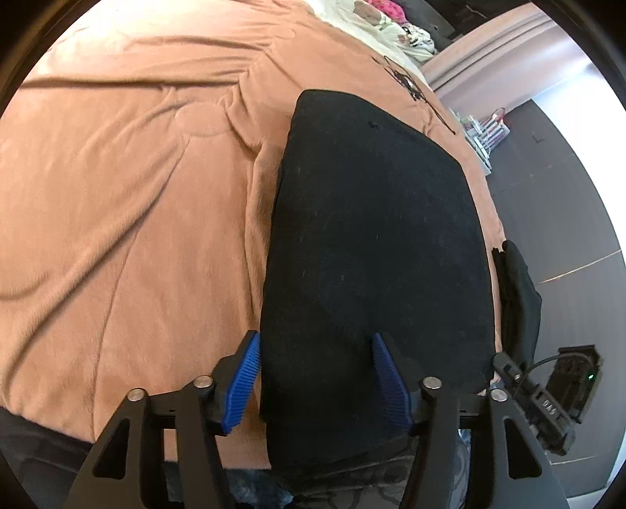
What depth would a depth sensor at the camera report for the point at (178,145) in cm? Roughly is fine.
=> 13 centimeters
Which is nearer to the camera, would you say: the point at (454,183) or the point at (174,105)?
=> the point at (174,105)
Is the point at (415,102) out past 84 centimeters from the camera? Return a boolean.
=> false
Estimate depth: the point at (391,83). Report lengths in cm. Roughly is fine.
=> 42 centimeters
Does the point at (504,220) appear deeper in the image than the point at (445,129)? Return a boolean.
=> true
